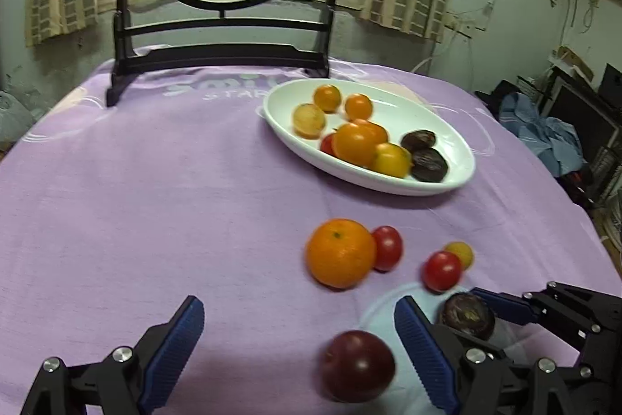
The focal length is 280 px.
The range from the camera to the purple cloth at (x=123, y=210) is 19.0cm.
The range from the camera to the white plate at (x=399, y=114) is 36.8cm.
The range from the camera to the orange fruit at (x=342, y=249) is 15.9cm.
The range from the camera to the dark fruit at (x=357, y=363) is 11.3cm.
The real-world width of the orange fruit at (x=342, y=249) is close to 4.1cm.
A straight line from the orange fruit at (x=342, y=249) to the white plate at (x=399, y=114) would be 30.0cm long.
